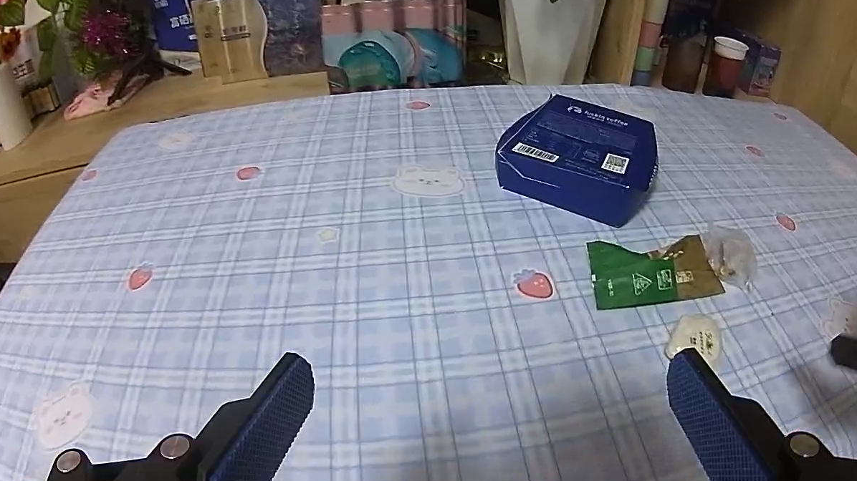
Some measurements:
(1) With the gripper fingers opening to 10 inches, is the blue carton near x=580, y=157 too wide to fit between them?
A: No
B: Yes
Solution: A: No
(2) Moving the blue carton near x=580, y=157 so it sits at the blue checked cloth near x=491, y=479: farther from the camera, or closer to the camera?
A: farther
B: closer
Solution: B: closer
(3) Up or down: where is the blue carton near x=580, y=157 in the image relative to the blue checked cloth near x=491, y=479?
A: down
B: up
Solution: B: up
